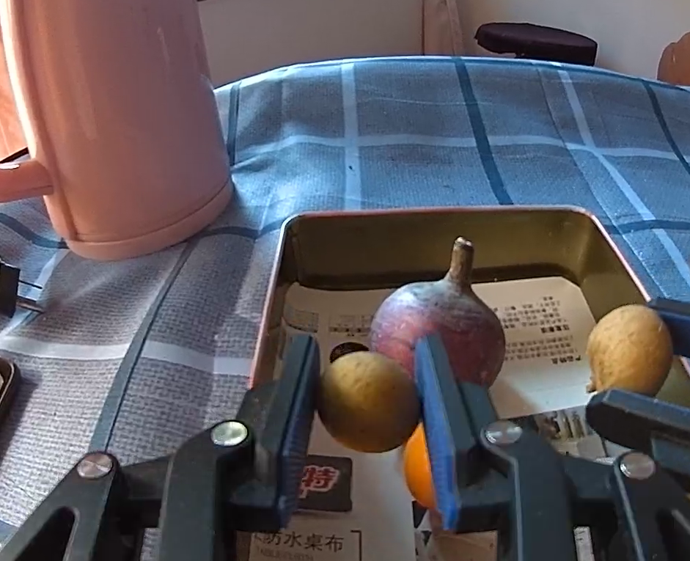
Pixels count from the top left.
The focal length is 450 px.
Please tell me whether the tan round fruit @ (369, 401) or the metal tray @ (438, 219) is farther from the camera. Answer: The metal tray
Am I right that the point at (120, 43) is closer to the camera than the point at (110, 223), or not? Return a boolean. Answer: True
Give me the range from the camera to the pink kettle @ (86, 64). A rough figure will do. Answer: 8 inches
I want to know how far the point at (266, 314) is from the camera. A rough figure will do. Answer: 6 inches
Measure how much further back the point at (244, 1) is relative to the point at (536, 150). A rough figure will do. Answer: 31 inches
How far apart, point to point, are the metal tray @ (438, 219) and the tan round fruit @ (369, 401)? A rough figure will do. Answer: 5 inches
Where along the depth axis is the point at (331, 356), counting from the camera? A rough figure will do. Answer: 8 inches
